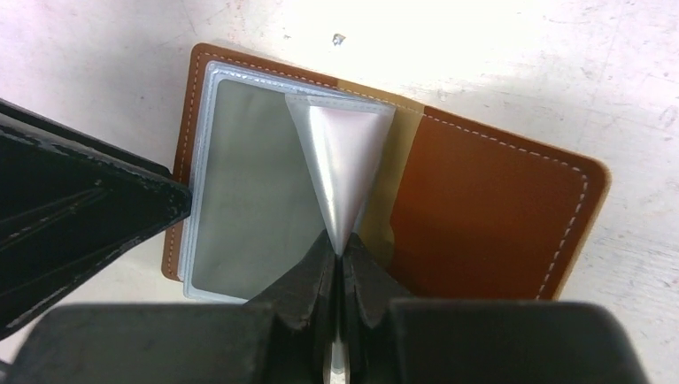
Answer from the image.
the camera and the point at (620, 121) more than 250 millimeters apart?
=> no
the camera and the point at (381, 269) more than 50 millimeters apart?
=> yes
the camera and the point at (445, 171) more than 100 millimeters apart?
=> yes
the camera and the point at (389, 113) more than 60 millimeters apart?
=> yes
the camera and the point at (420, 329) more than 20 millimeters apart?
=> yes
